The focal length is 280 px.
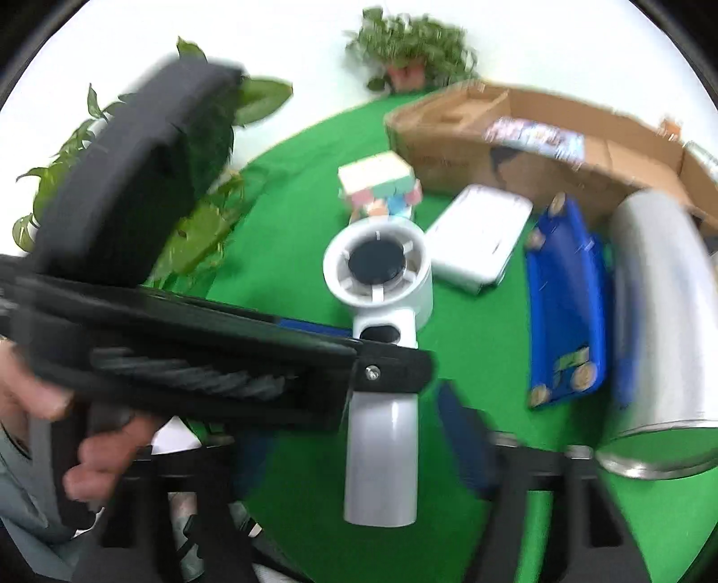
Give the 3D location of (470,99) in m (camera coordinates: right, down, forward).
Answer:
(0.203, -0.385, 0.363)

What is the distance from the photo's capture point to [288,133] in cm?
70.2

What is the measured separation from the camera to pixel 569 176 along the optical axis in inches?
6.98

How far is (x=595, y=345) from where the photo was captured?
10.4 cm

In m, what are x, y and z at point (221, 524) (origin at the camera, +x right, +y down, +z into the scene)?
(-0.030, 0.046, 0.041)

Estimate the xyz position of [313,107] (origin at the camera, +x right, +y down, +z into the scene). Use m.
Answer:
(-0.147, -0.650, 0.700)

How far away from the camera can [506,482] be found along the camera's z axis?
0.176 feet

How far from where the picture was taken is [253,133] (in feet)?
2.077

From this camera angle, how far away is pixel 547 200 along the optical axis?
211 millimetres

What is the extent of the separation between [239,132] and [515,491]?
0.863 meters

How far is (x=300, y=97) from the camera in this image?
654mm

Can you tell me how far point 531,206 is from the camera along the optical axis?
0.736ft

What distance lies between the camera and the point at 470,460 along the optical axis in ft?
0.225
